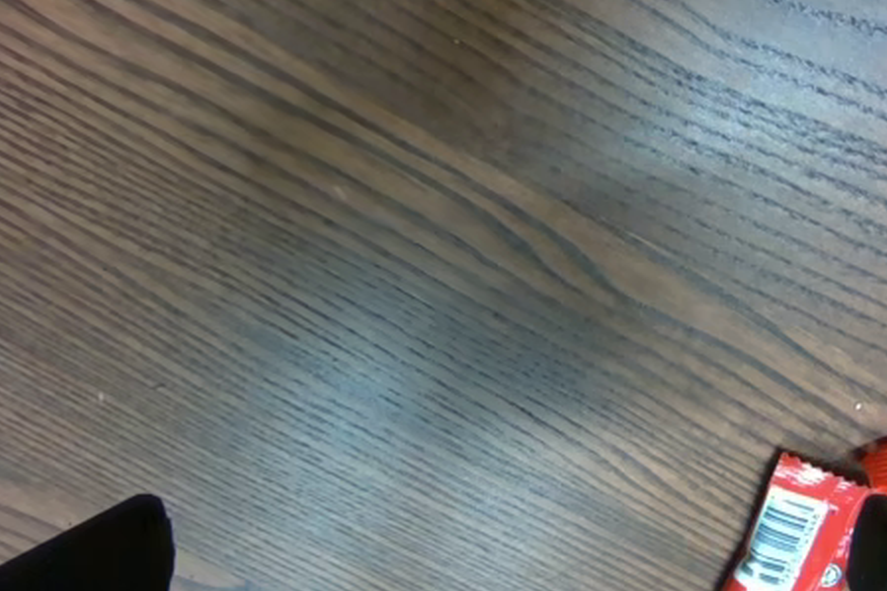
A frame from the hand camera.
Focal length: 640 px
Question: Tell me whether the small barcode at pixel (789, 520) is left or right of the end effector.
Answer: right

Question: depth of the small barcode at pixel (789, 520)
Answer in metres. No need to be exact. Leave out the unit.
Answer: 0.19

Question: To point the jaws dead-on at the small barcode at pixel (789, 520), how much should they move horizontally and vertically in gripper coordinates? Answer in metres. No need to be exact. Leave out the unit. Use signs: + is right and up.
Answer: 0.08, -0.07

